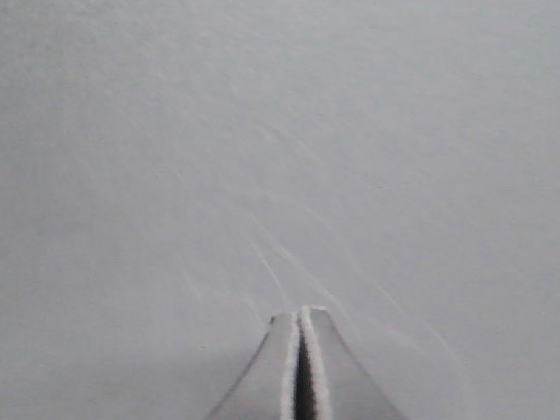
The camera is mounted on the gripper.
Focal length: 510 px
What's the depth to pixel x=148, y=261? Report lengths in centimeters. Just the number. 19
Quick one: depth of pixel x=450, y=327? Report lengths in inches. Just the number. 7
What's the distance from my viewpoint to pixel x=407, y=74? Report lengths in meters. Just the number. 0.22
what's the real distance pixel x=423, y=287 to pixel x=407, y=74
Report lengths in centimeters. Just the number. 9
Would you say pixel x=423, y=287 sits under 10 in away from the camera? yes
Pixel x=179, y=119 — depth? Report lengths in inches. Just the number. 8
